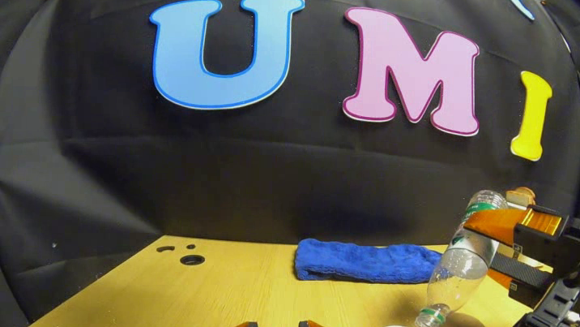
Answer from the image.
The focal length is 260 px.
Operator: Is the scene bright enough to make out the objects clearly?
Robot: Yes, the scene is lit well enough to see the main objects clearly.
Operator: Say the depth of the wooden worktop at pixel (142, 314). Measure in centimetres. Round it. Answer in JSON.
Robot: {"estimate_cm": 27}
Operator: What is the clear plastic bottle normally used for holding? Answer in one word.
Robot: Drinks
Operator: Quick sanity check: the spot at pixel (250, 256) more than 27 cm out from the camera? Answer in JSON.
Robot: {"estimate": true}
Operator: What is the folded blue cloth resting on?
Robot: The wooden table
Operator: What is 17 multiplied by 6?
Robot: 102
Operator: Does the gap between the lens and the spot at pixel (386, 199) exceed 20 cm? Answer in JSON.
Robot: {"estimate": true}
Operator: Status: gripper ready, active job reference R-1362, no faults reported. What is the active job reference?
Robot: R-1362
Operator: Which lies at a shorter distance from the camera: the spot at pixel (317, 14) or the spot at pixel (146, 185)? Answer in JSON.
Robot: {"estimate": "spot at pixel (317, 14)"}
